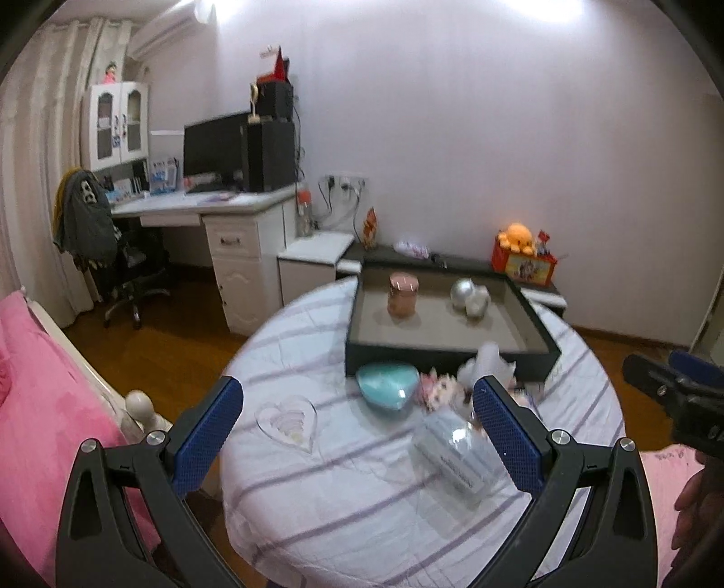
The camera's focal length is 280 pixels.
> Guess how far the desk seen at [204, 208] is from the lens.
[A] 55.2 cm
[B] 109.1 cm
[B]
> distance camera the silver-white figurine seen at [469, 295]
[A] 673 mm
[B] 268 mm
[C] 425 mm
[C]
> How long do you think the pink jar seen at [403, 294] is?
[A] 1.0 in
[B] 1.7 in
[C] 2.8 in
[C]
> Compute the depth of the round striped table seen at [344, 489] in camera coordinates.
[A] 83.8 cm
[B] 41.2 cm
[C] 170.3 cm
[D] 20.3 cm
[D]
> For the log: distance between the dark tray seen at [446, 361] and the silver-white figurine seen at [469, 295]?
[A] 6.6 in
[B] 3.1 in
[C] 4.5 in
[A]
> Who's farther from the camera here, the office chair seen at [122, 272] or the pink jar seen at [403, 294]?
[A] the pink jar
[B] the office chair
[B]
